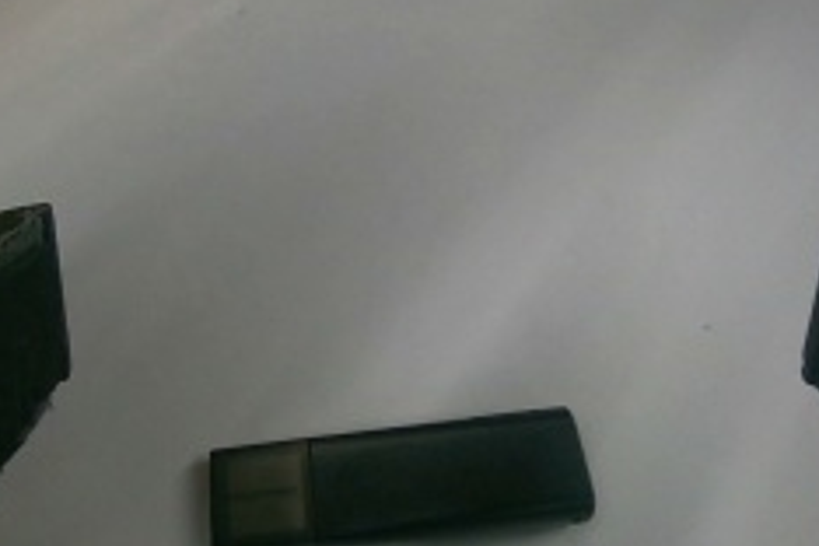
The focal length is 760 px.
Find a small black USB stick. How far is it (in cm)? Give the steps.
Location: (477, 470)
Edge pixels: (211, 499), (587, 462)
Apparent size = sqrt((587 - 211)^2 + (499 - 462)^2) = 378 px
Actual size: about 6.1 cm
Distance = focal length * actual size / apparent size = 760 * 6.1 / 378 = 12.3 cm
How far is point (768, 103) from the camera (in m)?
0.19
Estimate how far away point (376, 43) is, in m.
0.19
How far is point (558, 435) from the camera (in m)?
0.13
